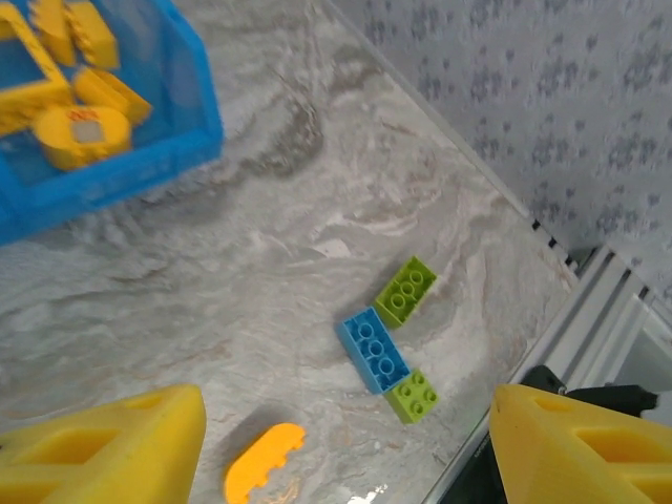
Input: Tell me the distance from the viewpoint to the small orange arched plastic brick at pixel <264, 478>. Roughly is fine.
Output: 26cm
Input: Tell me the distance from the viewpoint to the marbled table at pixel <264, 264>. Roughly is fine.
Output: 35cm
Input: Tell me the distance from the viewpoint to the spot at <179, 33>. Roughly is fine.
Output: 28cm
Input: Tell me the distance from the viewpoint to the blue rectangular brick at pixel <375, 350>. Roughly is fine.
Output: 34cm
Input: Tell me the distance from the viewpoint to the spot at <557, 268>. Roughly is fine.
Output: 47cm
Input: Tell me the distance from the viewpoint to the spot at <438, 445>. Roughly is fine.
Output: 34cm
